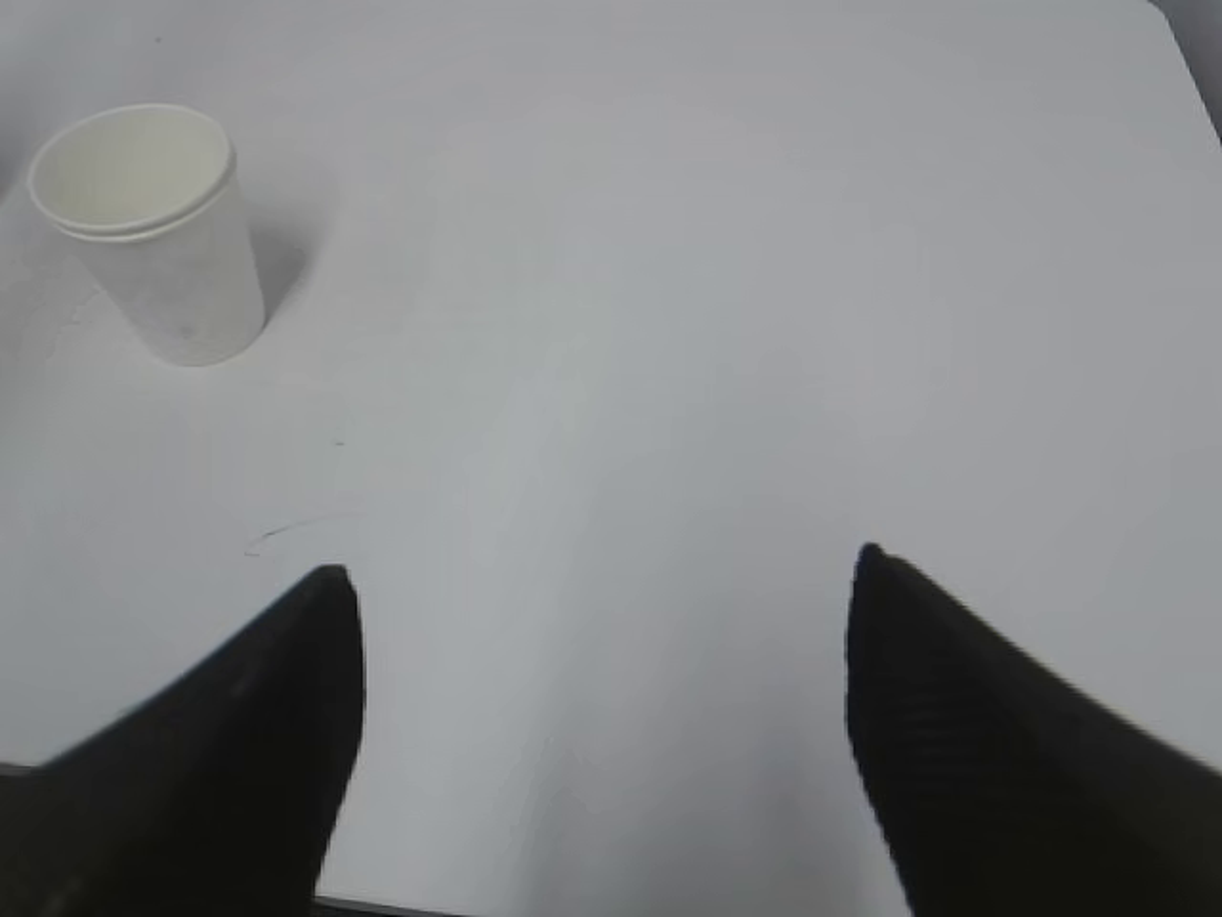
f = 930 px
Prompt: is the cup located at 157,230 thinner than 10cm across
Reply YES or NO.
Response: YES

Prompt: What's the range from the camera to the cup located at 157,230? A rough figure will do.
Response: 35cm

